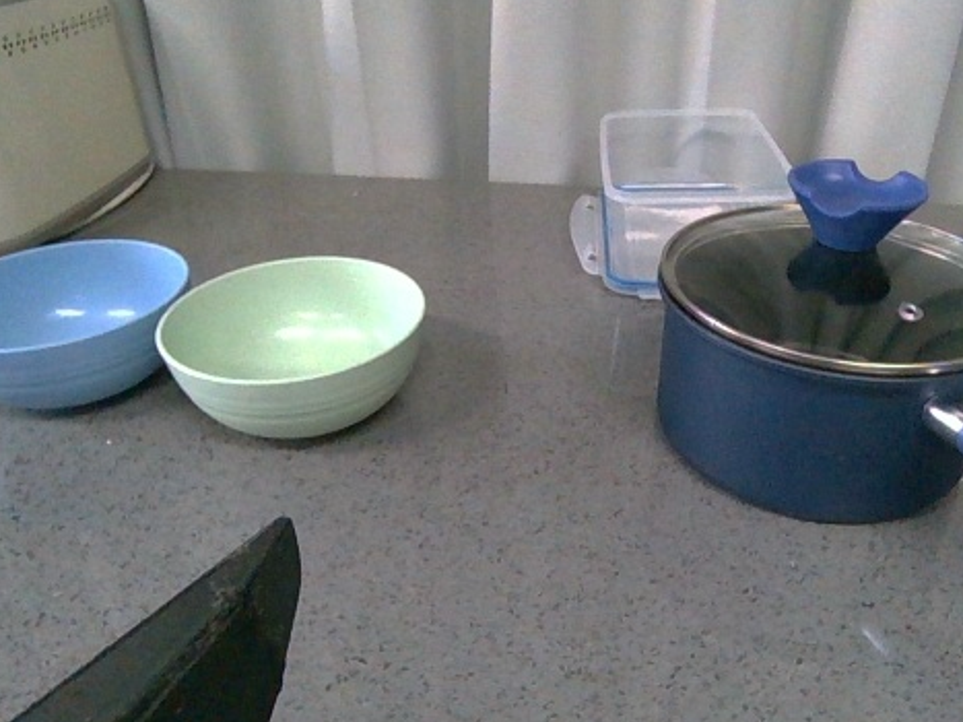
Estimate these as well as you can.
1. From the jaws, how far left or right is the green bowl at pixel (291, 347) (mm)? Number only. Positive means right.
-165
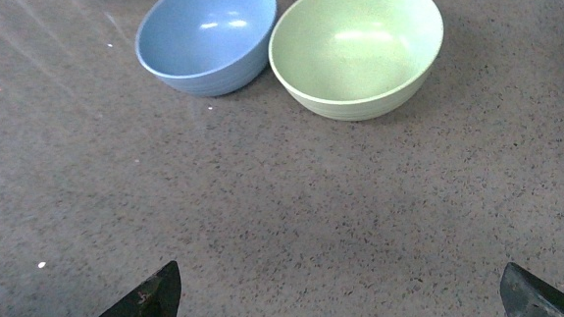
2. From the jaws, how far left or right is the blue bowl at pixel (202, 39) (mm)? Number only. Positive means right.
-110
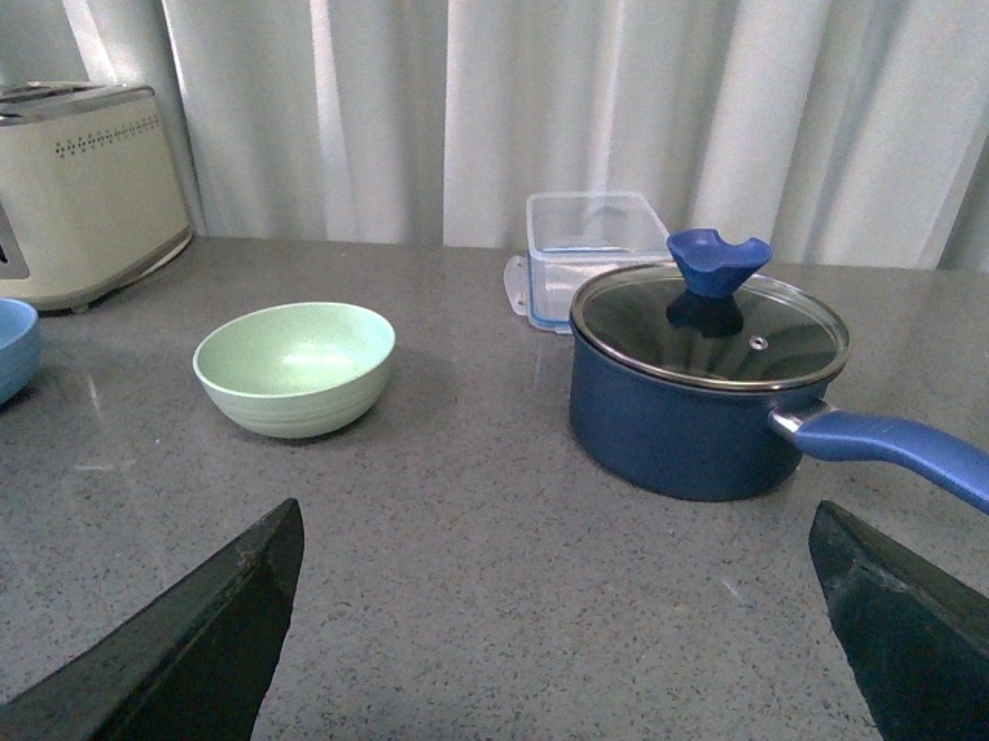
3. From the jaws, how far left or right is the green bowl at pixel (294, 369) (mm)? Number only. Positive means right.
-167
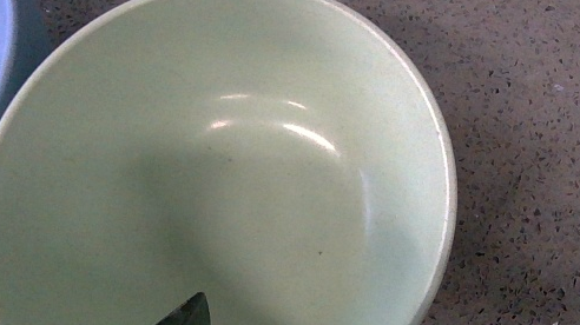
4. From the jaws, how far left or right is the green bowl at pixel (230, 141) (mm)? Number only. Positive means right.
-56
